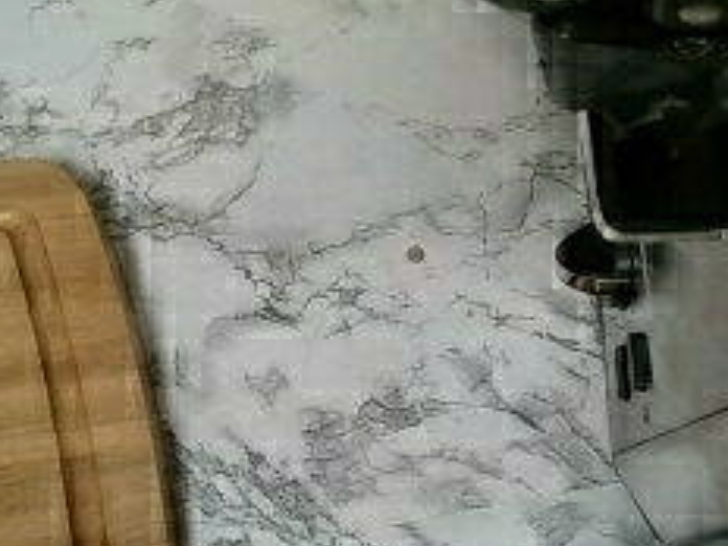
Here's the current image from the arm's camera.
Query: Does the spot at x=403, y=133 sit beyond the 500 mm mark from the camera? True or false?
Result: False.
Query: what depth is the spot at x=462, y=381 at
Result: About 313 mm.
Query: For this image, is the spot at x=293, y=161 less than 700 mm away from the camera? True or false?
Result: True.
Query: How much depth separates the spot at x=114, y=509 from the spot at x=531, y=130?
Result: About 52 mm.
